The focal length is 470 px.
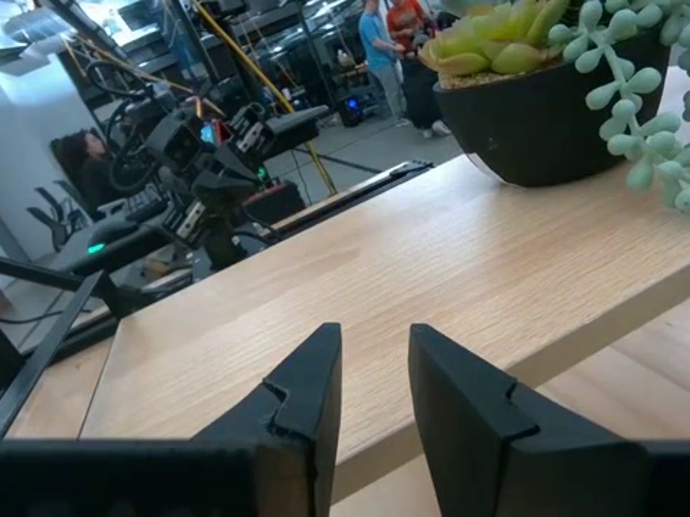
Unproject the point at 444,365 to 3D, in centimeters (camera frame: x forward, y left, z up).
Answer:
(8.3, -1.8, -1.9)

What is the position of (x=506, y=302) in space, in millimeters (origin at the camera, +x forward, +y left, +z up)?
(151, -52, -14)

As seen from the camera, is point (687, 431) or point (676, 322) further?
point (676, 322)

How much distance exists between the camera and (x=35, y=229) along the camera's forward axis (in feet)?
15.837

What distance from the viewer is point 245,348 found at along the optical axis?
0.648 feet

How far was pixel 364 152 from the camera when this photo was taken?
4.758m

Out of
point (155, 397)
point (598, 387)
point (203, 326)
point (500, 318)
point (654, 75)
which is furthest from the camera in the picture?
point (598, 387)

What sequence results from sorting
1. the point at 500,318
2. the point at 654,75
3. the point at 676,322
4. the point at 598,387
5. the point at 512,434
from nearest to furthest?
the point at 512,434 < the point at 500,318 < the point at 654,75 < the point at 598,387 < the point at 676,322

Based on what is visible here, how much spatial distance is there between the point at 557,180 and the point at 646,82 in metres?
0.059

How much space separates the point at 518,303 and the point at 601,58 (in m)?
0.107

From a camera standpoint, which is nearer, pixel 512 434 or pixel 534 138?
pixel 512 434

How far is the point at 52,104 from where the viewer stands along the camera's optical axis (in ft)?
15.284

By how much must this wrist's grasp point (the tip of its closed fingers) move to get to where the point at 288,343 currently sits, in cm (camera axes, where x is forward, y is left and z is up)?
(7.4, 3.1, -1.5)

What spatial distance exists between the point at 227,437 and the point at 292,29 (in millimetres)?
5356

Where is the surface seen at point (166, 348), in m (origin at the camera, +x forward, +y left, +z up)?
(0.227, 0.088, -0.044)

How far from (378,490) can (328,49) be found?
17.203 feet

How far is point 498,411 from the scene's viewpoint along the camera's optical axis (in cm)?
6.6

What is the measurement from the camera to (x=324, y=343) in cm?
9.2

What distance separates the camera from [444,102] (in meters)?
0.226

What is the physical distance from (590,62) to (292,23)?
17.164ft

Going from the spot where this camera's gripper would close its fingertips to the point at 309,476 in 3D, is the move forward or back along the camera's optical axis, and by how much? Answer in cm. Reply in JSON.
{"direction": "back", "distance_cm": 5.2}

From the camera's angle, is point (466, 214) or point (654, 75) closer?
point (654, 75)

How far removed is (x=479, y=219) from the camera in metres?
0.222

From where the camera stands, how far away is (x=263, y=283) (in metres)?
0.254

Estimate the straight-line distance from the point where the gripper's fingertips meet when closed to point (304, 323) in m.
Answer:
0.092

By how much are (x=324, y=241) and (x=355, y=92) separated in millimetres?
5343

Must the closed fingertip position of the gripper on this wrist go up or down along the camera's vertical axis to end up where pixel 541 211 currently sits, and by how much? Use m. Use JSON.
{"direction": "up", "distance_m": 0.039}
